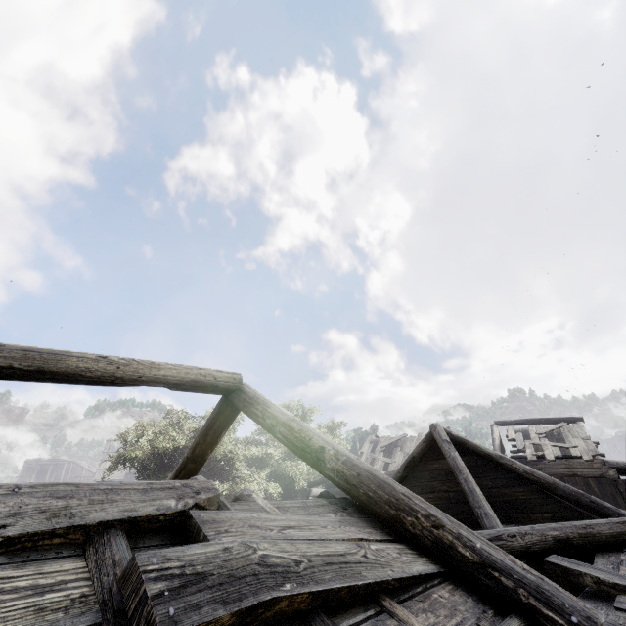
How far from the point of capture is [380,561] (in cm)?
229

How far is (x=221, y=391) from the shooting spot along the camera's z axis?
5.58m

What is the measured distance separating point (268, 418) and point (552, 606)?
142 inches

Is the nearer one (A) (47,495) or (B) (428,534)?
(A) (47,495)

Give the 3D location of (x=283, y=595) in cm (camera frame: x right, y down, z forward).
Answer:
(-14, 136, 151)

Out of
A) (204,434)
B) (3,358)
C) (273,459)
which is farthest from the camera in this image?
(273,459)

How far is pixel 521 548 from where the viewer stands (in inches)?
199

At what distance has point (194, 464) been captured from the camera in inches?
238

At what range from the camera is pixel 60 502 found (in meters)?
1.78

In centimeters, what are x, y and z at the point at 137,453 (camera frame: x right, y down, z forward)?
(-1026, 821, 1830)

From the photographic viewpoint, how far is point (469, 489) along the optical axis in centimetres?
874

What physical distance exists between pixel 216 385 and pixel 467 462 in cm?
994

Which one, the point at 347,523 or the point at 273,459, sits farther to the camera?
the point at 273,459

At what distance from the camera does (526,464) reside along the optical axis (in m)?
16.9

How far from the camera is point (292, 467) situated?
75.5ft

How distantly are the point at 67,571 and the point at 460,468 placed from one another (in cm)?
1042

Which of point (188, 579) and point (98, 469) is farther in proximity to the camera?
point (98, 469)

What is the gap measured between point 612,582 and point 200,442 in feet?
19.3

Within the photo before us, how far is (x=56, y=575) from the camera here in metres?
1.46

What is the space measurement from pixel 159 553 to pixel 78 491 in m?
0.83

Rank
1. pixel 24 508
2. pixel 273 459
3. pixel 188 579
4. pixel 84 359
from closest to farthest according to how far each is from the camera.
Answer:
pixel 188 579
pixel 24 508
pixel 84 359
pixel 273 459

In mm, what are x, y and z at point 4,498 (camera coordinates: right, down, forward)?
(-1645, 988, 1669)

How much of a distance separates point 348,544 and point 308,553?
0.57 metres
